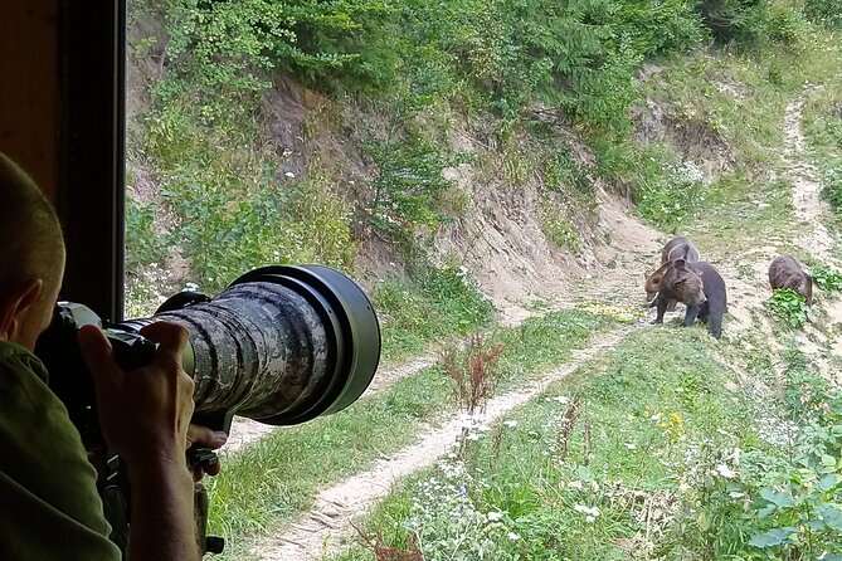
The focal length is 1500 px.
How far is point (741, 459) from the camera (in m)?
3.090
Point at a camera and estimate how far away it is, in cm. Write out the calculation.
Location: (232, 356)
Opposite edges: (56, 394), (378, 326)
Size in the image = √((378 - 56)² + (394 - 326)²) = 329 px
True size ≈ 48.0 cm
Depth = focal length × true size / size in the image = 1500 × 48.0 / 329 = 218.8 cm
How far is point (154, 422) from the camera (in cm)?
191.2
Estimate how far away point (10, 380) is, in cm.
181.1
